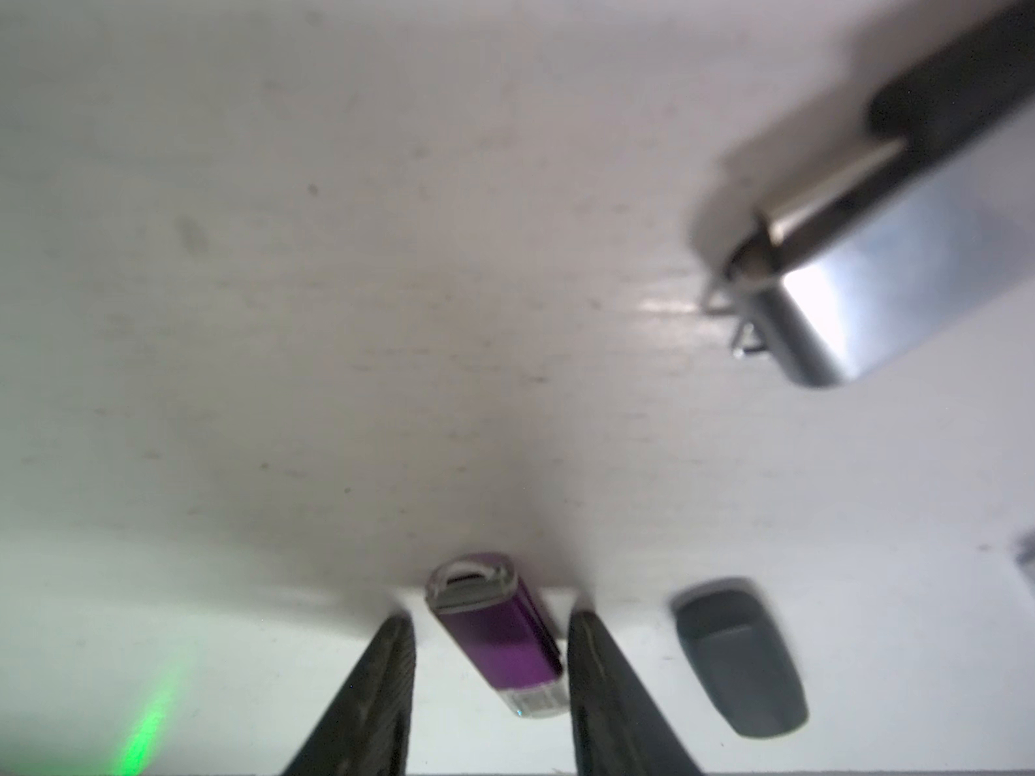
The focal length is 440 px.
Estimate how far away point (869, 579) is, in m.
0.09
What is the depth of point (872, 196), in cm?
4.0
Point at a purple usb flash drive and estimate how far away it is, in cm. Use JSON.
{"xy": [481, 602], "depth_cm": 8.0}
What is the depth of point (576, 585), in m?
0.09
